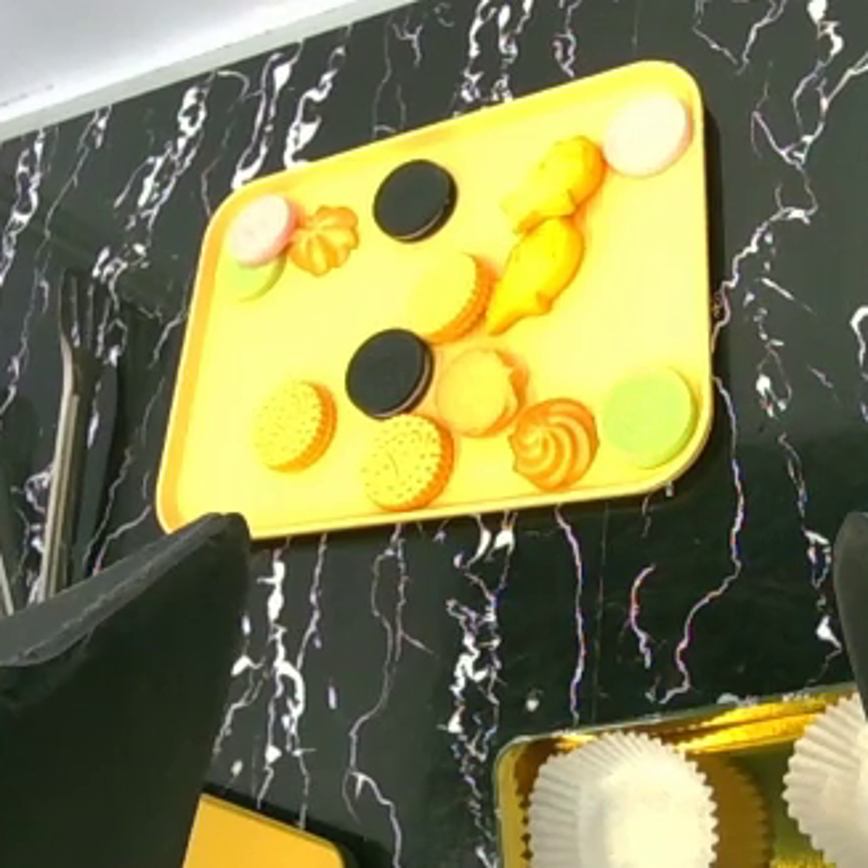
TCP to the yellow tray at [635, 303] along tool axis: 258 mm
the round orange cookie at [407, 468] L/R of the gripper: Left
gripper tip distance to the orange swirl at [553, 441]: 300 mm
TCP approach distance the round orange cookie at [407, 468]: 208 mm
